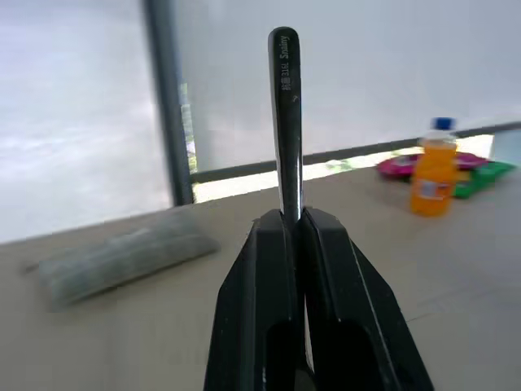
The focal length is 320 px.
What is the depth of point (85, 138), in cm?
65.2
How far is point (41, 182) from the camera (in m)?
0.639
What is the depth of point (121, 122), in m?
0.671
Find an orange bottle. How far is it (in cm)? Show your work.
Pixel: (435, 175)
Edges: (429, 215), (443, 118)
Span in pixels = √((443 - 429)² + (215 - 118)²) = 98 px
Actual span ≈ 16.0 cm
Depth = focal length · actual span / span in pixels = 320 · 16.0 / 98 = 52.2 cm
